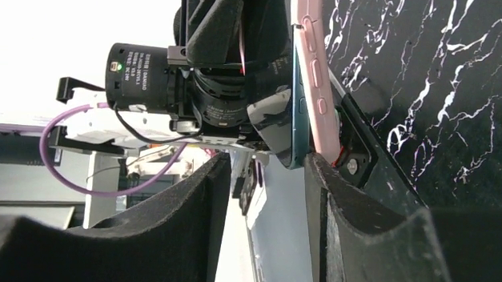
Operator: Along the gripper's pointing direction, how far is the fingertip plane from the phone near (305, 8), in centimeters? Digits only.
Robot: 5.0
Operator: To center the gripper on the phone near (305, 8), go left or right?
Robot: right
